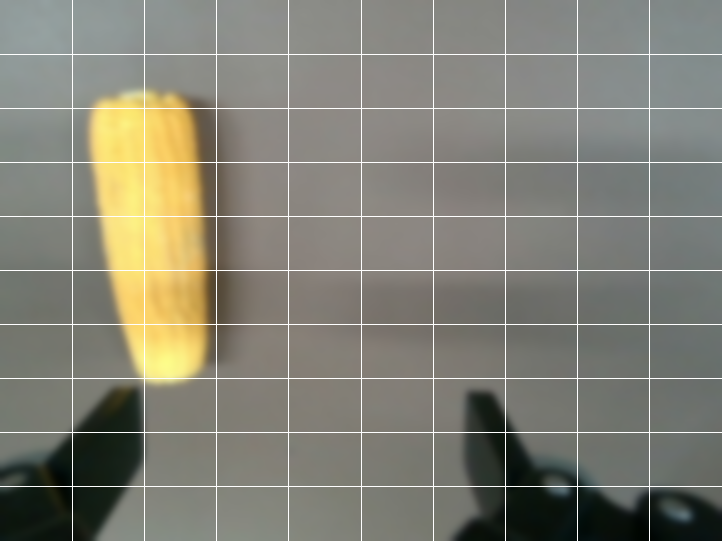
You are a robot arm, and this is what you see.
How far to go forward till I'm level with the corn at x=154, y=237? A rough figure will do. 109 millimeters
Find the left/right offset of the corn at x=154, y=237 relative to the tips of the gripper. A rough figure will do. 81 millimeters left
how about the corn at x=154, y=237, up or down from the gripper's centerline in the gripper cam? Up
